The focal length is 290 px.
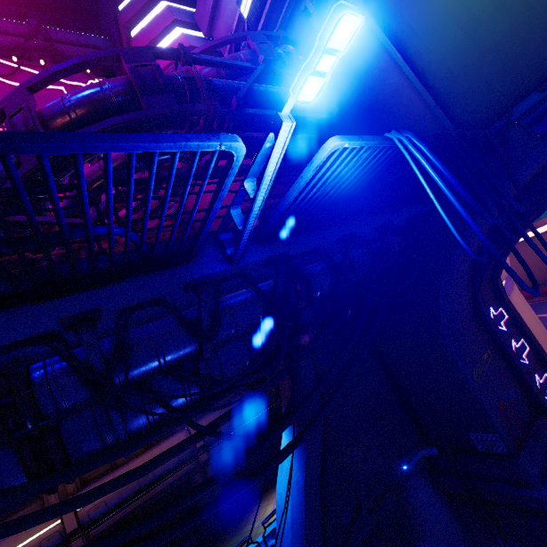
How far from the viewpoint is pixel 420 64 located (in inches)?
281

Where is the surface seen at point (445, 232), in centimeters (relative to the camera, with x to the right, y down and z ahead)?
(509, -122, 834)

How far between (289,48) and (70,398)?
13036 mm

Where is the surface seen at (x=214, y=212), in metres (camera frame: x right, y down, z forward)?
(-0.68, -0.70, 3.27)

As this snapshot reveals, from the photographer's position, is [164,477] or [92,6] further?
[92,6]

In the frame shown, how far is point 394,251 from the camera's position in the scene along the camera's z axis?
27.5ft

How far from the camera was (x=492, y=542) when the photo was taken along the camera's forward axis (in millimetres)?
9389

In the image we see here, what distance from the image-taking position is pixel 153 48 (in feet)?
23.4

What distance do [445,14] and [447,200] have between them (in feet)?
14.1

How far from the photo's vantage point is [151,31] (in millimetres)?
18506

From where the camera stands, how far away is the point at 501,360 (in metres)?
10.2

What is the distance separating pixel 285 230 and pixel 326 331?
3435 millimetres

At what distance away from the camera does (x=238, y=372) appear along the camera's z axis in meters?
6.23

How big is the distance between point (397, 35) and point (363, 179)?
5.78 metres

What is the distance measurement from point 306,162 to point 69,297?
33.4ft

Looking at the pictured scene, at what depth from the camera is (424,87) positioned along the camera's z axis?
7.11 metres

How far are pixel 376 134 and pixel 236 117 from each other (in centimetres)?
463

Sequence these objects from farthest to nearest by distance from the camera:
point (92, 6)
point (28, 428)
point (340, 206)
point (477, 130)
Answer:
point (92, 6), point (477, 130), point (340, 206), point (28, 428)

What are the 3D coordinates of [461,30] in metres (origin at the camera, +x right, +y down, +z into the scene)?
(4.22, -5.46, 6.34)

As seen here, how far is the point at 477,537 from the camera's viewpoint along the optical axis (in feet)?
32.1

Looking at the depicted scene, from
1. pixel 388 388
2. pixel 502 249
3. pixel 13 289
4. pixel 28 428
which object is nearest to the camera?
pixel 13 289

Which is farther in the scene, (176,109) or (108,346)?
(176,109)

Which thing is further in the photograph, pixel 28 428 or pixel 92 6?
pixel 92 6
